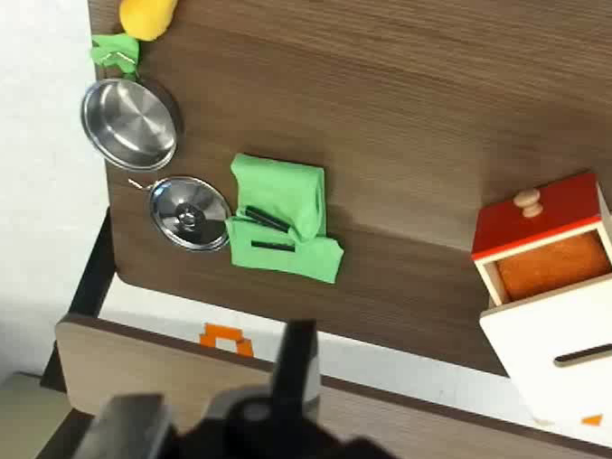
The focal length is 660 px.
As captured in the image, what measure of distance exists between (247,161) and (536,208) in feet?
0.98

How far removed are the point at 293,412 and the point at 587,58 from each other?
0.53 meters

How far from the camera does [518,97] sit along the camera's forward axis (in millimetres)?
586

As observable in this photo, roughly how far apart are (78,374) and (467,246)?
0.46 m

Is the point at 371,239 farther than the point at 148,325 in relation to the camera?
No

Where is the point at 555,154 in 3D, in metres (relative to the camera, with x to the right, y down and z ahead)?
(0.233, -0.070, 0.603)

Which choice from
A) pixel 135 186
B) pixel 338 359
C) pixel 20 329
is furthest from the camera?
pixel 20 329

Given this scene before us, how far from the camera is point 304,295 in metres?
0.79

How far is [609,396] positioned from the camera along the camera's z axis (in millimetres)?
575

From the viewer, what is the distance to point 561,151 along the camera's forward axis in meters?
0.60

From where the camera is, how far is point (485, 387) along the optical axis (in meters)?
1.67

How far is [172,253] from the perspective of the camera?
32.33 inches

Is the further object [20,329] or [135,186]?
[20,329]

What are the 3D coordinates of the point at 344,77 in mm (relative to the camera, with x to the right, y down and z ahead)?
(38, -142, 632)

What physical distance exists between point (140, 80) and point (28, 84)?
3.472 feet

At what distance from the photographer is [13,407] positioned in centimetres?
220.1

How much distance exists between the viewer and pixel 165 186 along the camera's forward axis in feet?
2.52

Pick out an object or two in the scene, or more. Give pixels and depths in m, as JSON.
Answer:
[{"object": "round wooden knob", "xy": [528, 202], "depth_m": 0.564}]
